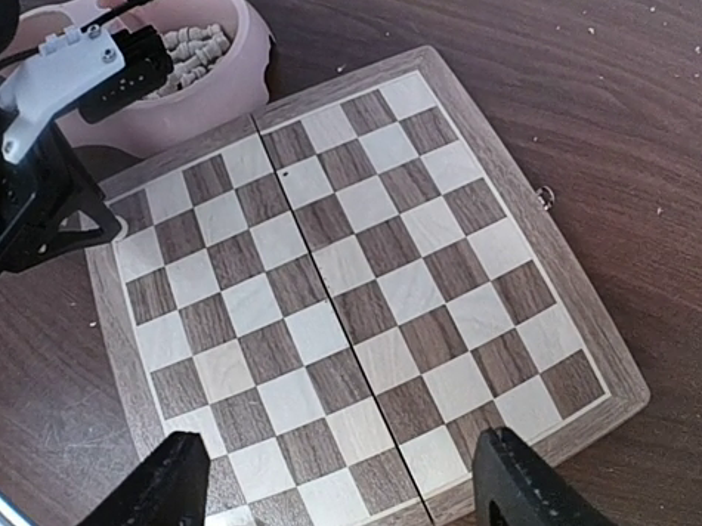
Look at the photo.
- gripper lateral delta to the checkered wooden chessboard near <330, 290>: left by 0.004 metres
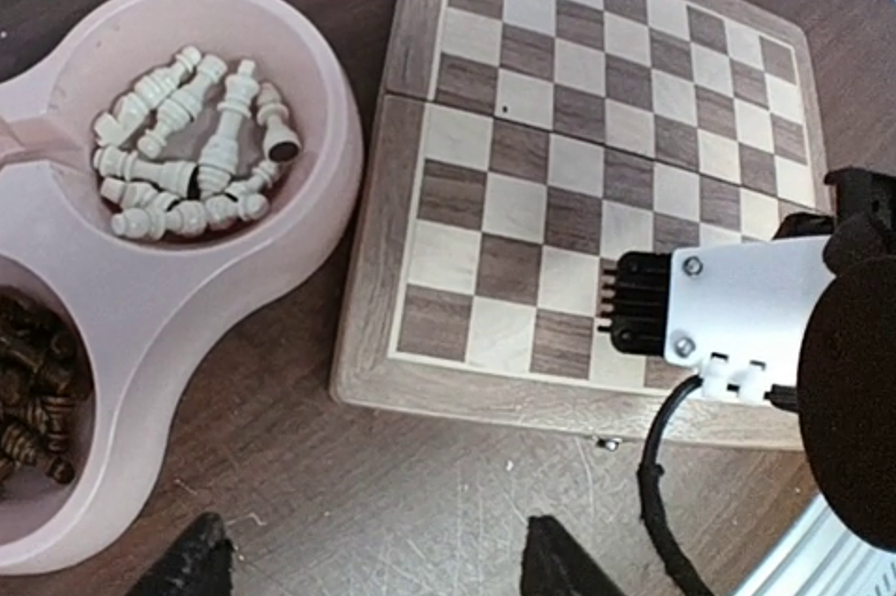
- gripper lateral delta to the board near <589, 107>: right by 0.110 metres
